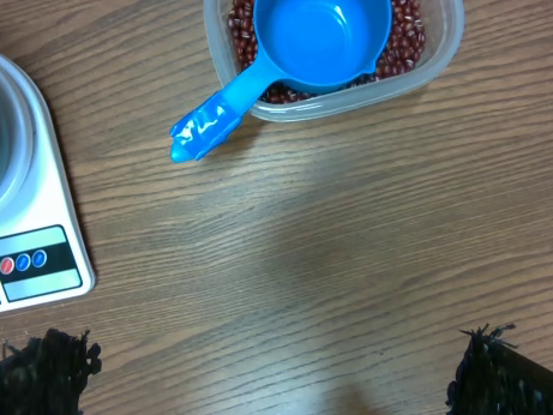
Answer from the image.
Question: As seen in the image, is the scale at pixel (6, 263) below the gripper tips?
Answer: Nope

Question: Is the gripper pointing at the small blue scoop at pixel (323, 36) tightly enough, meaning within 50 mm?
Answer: Nope

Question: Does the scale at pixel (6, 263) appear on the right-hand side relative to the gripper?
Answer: Nope

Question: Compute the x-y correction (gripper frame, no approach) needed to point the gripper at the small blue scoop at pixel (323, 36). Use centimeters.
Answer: 3.1 cm to the right, then 7.2 cm up

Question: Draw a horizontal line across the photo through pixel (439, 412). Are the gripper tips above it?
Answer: Yep

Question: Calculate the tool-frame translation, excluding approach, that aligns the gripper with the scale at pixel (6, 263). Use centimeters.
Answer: 22.3 cm to the left, then 9.8 cm down

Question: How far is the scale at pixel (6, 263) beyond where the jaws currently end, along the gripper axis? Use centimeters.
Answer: Approximately 19.9 cm

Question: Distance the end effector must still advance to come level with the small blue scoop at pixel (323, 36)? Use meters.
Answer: Approximately 0.223 m

